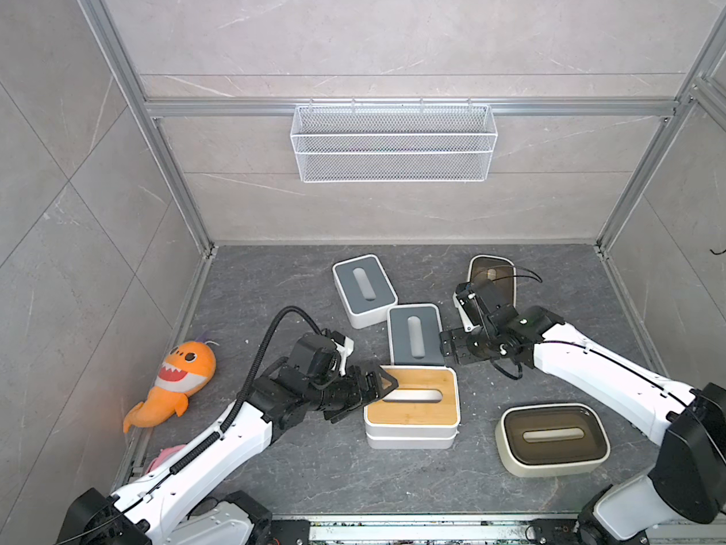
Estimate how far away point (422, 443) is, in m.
0.856
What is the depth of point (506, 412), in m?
0.838
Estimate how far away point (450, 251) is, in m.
1.221
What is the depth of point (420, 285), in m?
1.136
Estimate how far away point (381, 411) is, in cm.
79.0
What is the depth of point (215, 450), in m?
0.497
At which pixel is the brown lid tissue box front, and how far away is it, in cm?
(531, 442), 81.3 cm
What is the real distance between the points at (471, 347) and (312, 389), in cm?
28.8
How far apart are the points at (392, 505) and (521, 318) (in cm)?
45.3
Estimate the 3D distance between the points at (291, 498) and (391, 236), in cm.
74.4
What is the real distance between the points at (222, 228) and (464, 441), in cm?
89.0
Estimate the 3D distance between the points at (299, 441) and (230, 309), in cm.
40.3
